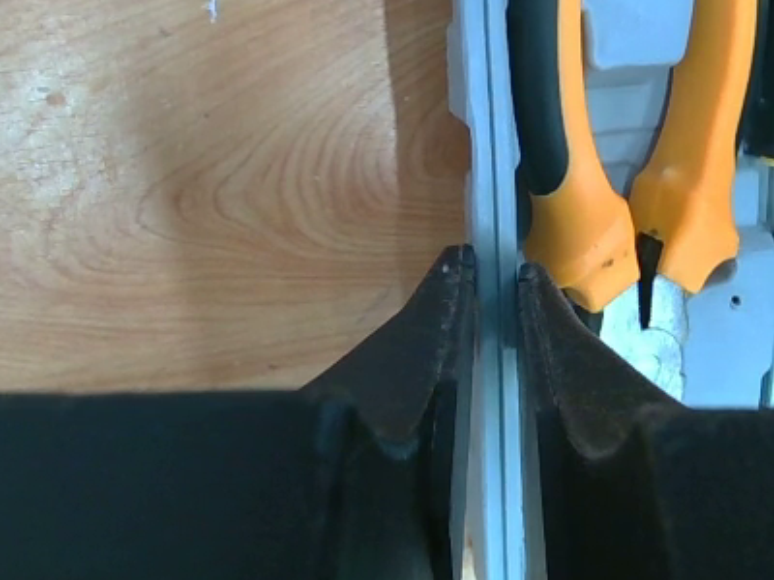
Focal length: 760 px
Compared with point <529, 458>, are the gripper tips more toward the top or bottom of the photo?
top
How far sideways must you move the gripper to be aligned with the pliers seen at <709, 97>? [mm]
right: 42
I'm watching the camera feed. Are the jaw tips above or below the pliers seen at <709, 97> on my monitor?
below
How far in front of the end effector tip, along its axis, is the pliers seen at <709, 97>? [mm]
30
